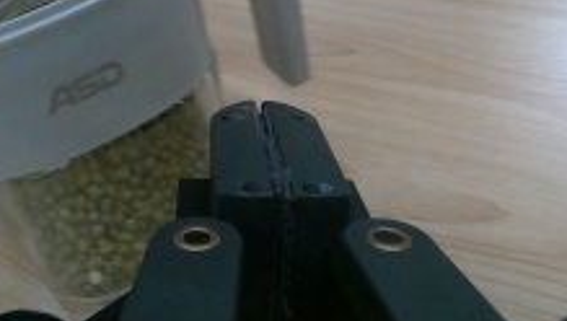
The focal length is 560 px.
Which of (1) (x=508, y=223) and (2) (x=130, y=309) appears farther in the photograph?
(1) (x=508, y=223)

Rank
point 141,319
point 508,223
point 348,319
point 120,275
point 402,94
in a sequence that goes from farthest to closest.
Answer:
point 402,94 > point 508,223 > point 120,275 > point 348,319 > point 141,319

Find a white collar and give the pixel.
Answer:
(55, 73)

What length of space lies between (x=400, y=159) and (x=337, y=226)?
4.97 inches

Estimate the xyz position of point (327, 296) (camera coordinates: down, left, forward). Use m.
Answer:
(0.019, -0.006, 0.084)

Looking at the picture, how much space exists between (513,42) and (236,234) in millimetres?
200

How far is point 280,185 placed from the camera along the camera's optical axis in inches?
3.37

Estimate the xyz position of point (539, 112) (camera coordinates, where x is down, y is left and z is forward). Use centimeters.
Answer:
(-1.8, -9.1, 21.3)

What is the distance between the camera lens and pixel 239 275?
0.067 meters

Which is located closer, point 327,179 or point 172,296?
point 172,296

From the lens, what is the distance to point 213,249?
0.071 meters

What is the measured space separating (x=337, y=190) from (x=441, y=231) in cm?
11.1

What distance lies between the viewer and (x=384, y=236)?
3.04 inches

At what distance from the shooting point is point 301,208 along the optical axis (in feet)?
0.265

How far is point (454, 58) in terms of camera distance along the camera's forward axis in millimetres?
235

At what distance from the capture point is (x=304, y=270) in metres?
0.082

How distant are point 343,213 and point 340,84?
153 millimetres

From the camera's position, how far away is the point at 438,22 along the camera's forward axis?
25.1 cm
